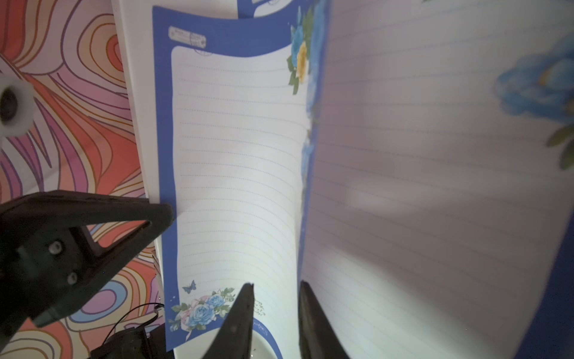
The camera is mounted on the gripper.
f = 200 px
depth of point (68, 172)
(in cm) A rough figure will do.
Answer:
50 cm
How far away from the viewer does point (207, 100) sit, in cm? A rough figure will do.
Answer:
14 cm
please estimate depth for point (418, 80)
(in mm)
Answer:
78 mm
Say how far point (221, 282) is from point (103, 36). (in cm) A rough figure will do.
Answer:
69 cm
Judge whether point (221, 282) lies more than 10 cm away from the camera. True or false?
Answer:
true
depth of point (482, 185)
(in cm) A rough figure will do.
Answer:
7 cm
